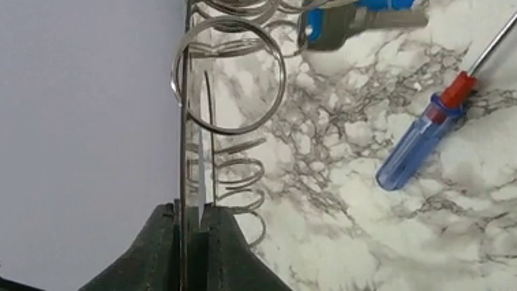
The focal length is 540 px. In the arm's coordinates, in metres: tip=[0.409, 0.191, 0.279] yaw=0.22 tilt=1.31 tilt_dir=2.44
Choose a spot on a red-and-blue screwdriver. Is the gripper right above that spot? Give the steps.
Red-and-blue screwdriver: pixel (445, 108)
Spot straight below the gripper: right of the picture
Offset right in the picture ~ -0.144 m
Offset up in the picture ~ 0.048 m
Picture right, in the arm's axes = (cos(yaw), sin(yaw)) = (cos(0.22), sin(0.22)) = (0.976, 0.218)
Picture up, in the arm's axes = (-sin(yaw), cos(yaw)) = (-0.218, 0.976)
Move = offset right * picture right + offset up * picture up = -0.144 * (0.976, 0.218) + 0.048 * (-0.218, 0.976) = (-0.151, 0.015) m
New position = tip + move = (0.409, 0.191) + (-0.151, 0.015) = (0.258, 0.206) m
Length of the move = sqrt((-0.151)**2 + 0.015**2) = 0.152 m
Lined up (within 0.02 m)? 0.152 >= 0.02, so no
